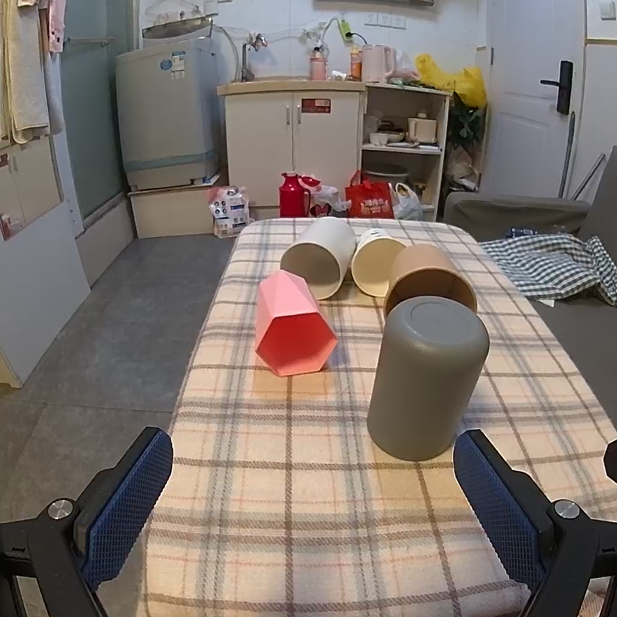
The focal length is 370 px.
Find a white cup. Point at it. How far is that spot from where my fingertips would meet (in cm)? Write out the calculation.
Where the fingertips would meet: at (311, 426), depth: about 13.1 cm
White cup: at (377, 250), depth: about 40.2 cm
Forward = object depth - fingertip depth = 40.2 - 13.1 = 27.1 cm
Right of the fingertips: about 7.3 cm
Down from the fingertips: about -12.3 cm
Total distance = sqrt(forward^2 + right^2 + down^2) = sqrt(27.1^2 + 7.3^2 + (-12.3)^2) = 30.6 cm
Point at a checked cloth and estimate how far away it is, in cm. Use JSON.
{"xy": [287, 529], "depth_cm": 20.7}
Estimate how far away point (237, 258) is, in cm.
50.4
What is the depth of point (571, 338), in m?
0.687
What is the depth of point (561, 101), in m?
1.066
